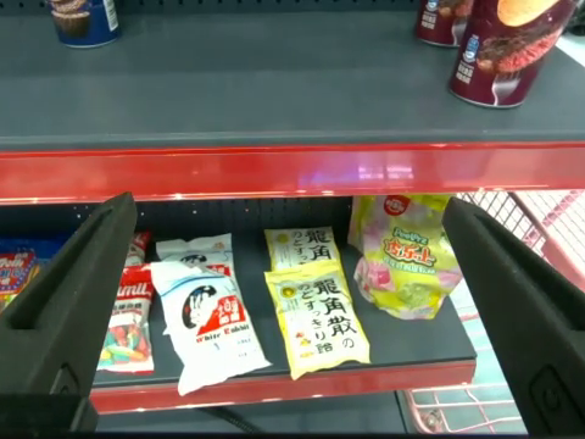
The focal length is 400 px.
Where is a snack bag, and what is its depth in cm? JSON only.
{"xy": [324, 335], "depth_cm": 61.1}
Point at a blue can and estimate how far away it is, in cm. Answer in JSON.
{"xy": [85, 17], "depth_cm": 40.4}
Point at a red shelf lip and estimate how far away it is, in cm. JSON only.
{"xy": [21, 177], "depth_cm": 29.4}
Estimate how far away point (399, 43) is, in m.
0.438
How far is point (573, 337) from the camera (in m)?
0.077
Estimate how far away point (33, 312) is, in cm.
8.5
